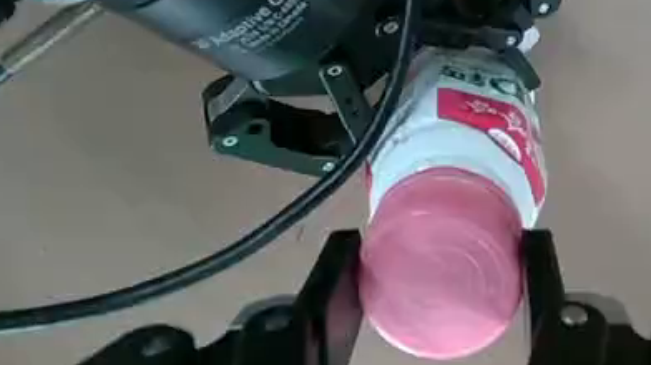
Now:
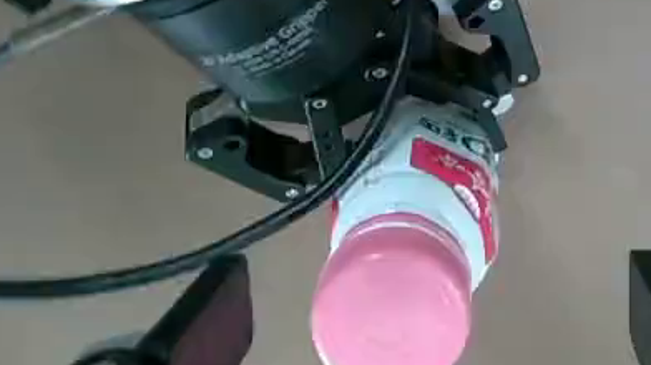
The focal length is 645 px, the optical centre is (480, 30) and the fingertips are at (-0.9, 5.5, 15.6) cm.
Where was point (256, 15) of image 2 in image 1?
out of view
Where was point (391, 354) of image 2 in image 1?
[445, 314]
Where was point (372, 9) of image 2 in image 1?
out of view
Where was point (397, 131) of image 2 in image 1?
[420, 85]
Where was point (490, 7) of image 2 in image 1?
out of view
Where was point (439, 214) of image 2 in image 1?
[475, 163]
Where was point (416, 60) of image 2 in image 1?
[426, 8]
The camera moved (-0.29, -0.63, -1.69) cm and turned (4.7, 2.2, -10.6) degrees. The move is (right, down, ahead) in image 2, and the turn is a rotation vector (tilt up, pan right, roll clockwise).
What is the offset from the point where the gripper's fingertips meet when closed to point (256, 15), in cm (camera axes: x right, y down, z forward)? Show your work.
Same point in image 1: out of view, so can't triangulate
Estimated depth ≈ 18.1 cm
Right of the camera = (x - centre x) × depth / focal length = (256 - 480) × 18.1 / 645 = -6.3 cm
Down from the camera = (y - centre y) × depth / focal length = (15 - 30) × 18.1 / 645 = -0.4 cm
From the fingertips = (right, down, depth) - fingertips = (-6.3, -0.4, 18.1) - (-0.9, 5.5, 15.6) = (-5.4, -5.9, 2.5) cm
Between the fingers? no
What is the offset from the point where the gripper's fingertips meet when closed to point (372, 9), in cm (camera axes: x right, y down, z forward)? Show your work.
Same point in image 1: out of view, so can't triangulate
Estimated depth ≈ 21.1 cm
Right of the camera = (x - centre x) × depth / focal length = (372 - 480) × 21.1 / 645 = -3.5 cm
Down from the camera = (y - centre y) × depth / focal length = (9 - 30) × 21.1 / 645 = -0.7 cm
From the fingertips = (right, down, depth) - fingertips = (-3.5, -0.7, 21.1) - (-0.9, 5.5, 15.6) = (-2.6, -6.2, 5.5) cm
Between the fingers? no
